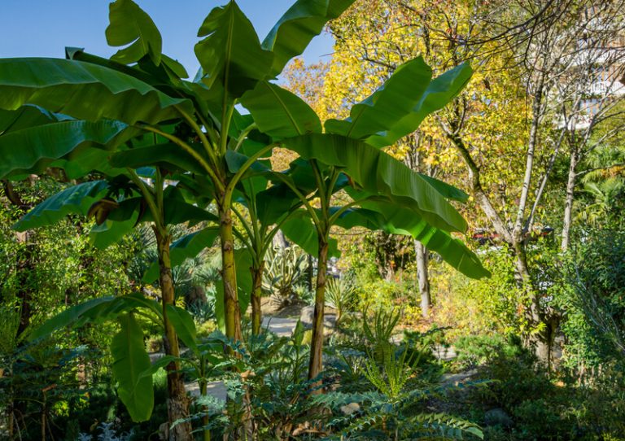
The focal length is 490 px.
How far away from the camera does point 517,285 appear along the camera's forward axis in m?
8.71

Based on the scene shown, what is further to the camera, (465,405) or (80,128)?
(465,405)

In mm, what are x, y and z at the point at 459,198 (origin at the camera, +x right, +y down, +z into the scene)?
(1432, -210, 4793)

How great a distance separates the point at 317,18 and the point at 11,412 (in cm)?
478

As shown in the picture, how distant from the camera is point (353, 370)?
146 inches

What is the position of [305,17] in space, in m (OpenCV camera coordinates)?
(-0.05, -1.38, 3.34)

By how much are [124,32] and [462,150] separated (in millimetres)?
6647

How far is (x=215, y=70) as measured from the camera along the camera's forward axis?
329 centimetres

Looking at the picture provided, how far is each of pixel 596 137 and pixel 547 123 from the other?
10.4 metres

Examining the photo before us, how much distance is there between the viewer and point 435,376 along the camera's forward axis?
3.23 metres

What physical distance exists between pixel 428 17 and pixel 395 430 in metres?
7.98

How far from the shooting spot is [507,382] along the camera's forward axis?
6.71 meters

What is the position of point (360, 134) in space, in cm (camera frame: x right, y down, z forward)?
(36, -65, 370)

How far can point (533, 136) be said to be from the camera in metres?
8.52

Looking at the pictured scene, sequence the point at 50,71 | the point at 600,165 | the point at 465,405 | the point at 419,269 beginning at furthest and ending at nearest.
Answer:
the point at 600,165 → the point at 419,269 → the point at 465,405 → the point at 50,71

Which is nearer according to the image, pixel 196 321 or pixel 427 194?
pixel 427 194

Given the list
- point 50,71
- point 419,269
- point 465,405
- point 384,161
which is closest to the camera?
point 50,71

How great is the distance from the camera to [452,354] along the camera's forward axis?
431 inches

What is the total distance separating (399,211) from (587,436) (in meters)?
3.26

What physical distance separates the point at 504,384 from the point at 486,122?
4.85m

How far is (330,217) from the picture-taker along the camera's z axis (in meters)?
4.24

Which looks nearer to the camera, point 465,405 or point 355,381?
point 355,381

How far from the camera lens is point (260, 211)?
4723 millimetres
